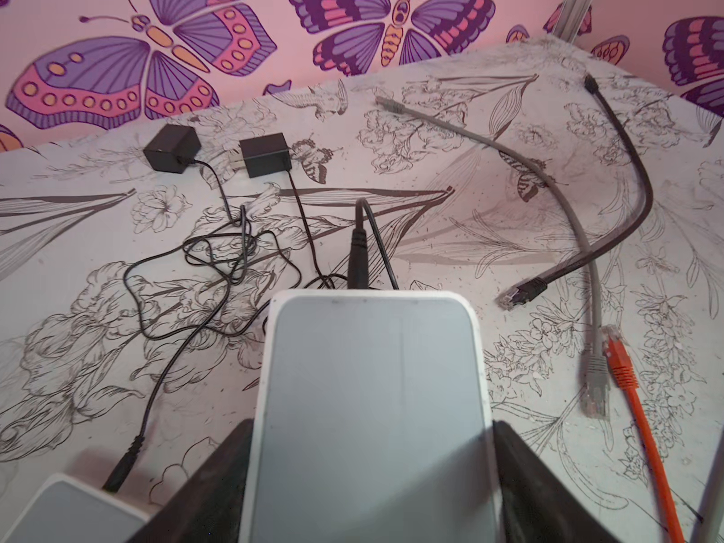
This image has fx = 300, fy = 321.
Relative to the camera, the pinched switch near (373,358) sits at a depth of 95 mm.
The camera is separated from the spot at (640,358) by 232 mm.
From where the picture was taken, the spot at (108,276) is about 269 mm away.
